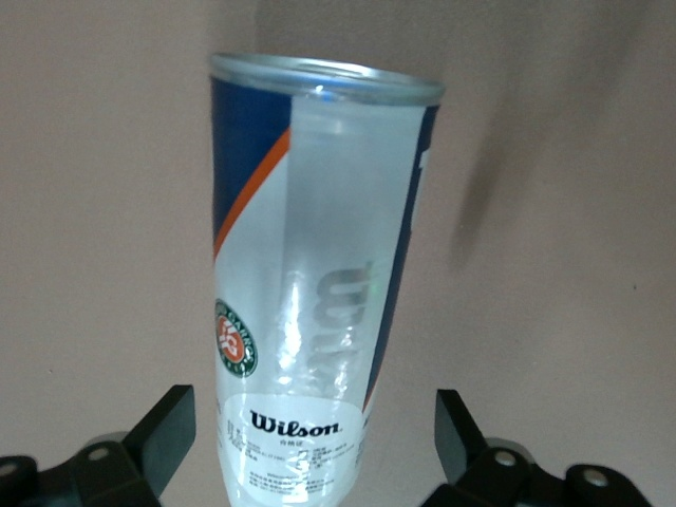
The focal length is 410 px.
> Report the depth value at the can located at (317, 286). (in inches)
4.9 inches
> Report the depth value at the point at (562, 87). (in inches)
6.3 inches
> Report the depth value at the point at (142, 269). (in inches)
8.4 inches
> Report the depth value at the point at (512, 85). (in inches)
6.3 inches
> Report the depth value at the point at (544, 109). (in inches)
6.5 inches
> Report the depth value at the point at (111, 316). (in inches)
9.1 inches
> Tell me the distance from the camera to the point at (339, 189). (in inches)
4.4 inches
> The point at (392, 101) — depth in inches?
4.1 inches
